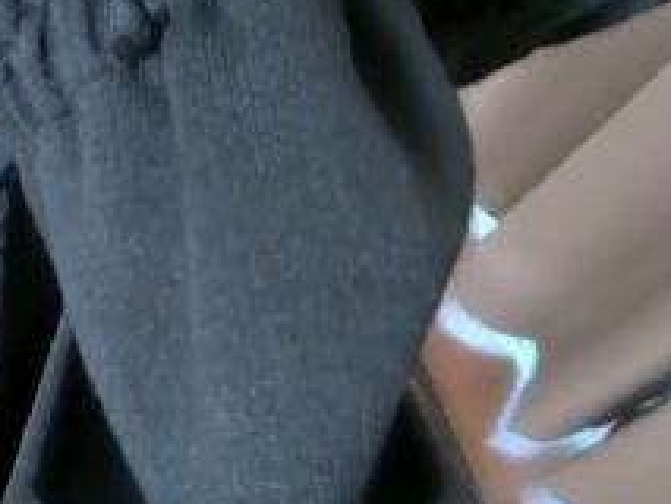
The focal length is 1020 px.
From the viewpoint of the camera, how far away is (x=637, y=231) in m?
1.162

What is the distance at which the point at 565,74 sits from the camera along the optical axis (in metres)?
1.220

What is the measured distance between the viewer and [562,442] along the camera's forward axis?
1321 mm

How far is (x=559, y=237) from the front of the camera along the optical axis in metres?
1.240
